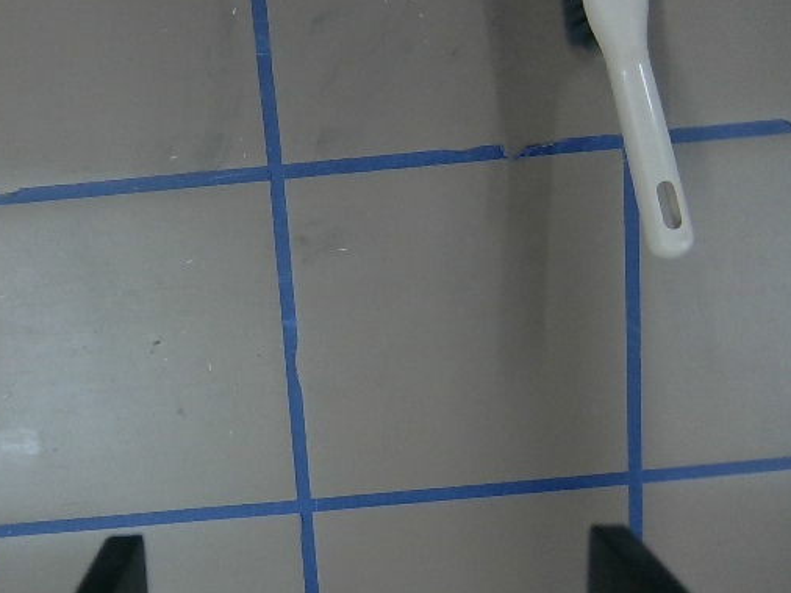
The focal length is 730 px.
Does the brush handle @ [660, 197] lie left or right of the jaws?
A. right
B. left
A
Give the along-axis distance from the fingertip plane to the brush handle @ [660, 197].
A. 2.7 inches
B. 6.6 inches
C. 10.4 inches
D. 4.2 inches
C
